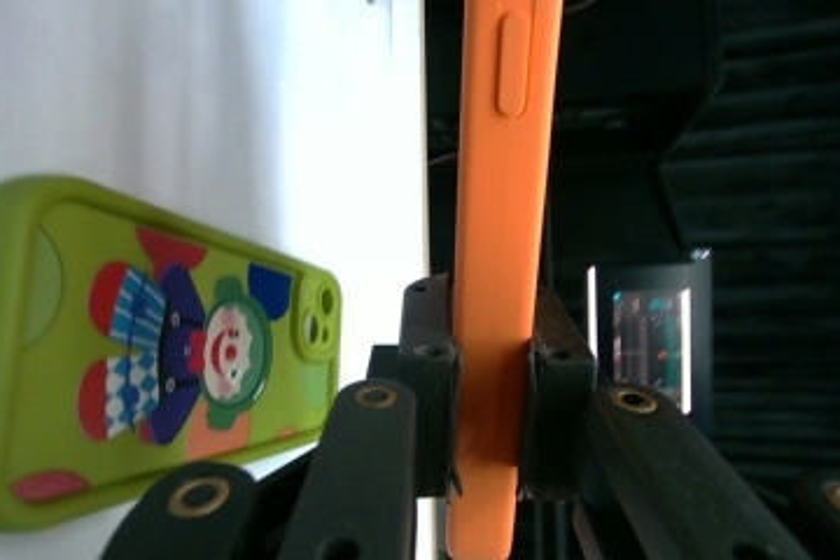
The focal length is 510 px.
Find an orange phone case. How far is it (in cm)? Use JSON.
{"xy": [512, 26], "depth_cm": 6.8}
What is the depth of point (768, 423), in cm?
180.5
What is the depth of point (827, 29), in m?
1.609
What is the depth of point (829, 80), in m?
1.626
